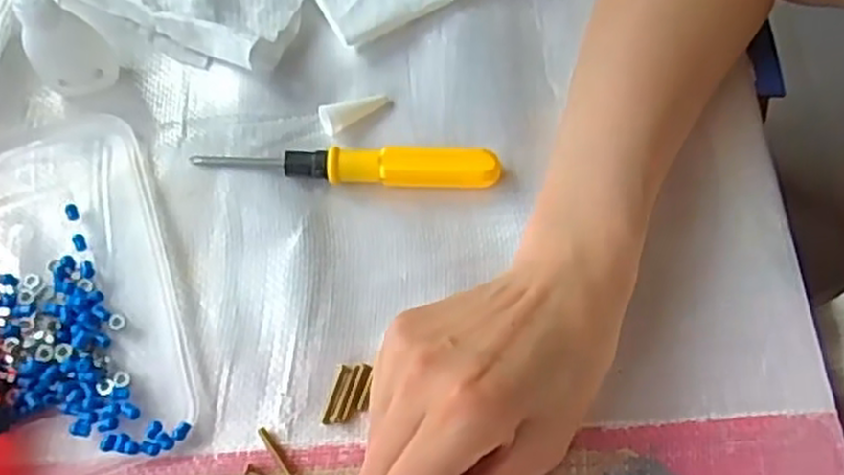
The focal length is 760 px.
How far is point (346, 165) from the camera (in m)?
0.36
